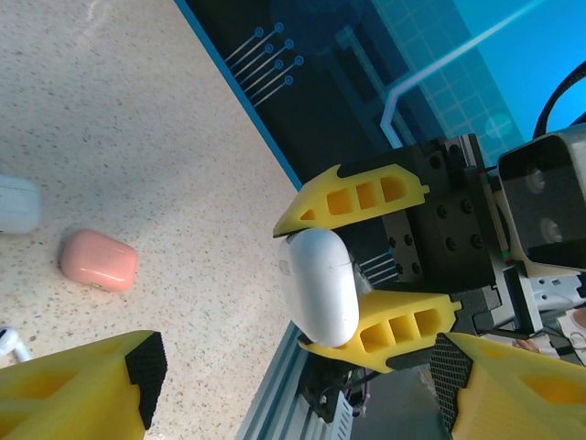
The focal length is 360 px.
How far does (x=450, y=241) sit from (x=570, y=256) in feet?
0.194

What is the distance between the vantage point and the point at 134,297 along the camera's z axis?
0.321 metres

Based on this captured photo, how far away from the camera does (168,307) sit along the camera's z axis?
348 mm

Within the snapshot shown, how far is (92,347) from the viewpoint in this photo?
2.98 inches

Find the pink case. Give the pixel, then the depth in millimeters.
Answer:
(97,259), 286 millimeters

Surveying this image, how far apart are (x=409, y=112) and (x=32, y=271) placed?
64.1cm

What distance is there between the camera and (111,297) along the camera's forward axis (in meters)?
0.303

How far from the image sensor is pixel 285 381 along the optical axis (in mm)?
443

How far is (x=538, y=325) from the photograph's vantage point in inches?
6.16

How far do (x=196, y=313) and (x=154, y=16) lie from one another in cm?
49.5

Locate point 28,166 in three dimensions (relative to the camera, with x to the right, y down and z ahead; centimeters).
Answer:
(-22.2, -4.5, 29.6)

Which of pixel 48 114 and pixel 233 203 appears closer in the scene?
pixel 48 114

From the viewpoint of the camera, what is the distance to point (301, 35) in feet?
2.254

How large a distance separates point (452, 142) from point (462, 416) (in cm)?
12.6

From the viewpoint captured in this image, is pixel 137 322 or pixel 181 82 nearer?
pixel 137 322

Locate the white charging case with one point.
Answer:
(320, 285)

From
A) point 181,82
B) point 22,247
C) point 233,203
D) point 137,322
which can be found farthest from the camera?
point 181,82

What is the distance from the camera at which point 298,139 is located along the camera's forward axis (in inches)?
29.98

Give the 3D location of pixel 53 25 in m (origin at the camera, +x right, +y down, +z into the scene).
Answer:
(-0.265, -0.215, 0.390)
